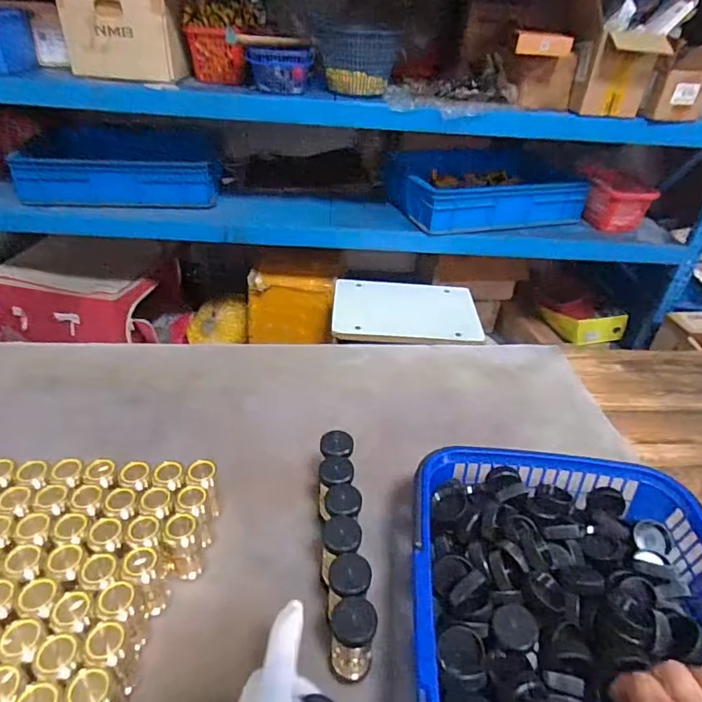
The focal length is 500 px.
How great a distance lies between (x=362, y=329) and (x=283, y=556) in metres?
0.652

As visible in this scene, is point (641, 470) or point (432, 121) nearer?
point (641, 470)

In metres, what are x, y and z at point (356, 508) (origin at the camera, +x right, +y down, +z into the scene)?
(0.005, 0.145, 0.460)

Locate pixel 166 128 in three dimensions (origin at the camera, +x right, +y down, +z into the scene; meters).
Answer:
(-0.528, -0.638, 1.428)

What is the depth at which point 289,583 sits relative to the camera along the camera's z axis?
0.462 metres

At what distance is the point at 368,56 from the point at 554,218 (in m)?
0.630

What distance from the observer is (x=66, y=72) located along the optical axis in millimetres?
1175

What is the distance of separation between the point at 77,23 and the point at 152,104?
194mm

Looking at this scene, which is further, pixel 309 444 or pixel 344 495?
pixel 309 444

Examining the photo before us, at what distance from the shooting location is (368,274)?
178.2 centimetres

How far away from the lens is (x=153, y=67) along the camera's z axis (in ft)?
3.605

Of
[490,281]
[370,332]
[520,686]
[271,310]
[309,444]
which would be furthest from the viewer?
[490,281]

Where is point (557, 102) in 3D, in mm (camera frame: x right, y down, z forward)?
(464, -560, 1124)

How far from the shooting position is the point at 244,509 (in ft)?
1.703

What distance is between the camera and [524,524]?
465 millimetres

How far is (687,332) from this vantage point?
129.1 centimetres

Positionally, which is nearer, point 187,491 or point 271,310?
point 187,491

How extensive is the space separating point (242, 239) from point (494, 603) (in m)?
1.412

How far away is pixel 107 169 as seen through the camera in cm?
133.4

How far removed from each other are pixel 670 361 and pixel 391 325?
52.3cm

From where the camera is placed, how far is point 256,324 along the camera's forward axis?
4.734 feet

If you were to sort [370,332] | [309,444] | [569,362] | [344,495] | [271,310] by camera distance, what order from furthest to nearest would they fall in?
[271,310] → [370,332] → [569,362] → [309,444] → [344,495]

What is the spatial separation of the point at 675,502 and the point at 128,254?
163.8cm
